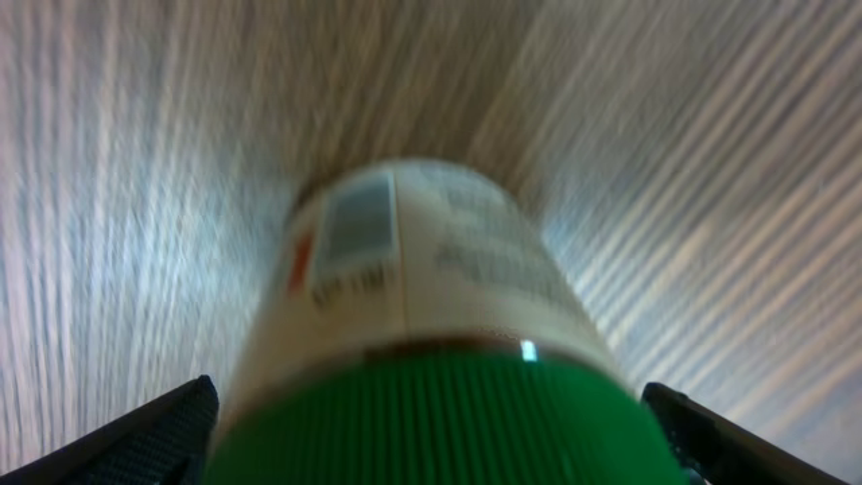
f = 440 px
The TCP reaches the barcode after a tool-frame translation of 1.4 cm to the left, 4.2 cm up and 1.0 cm forward.
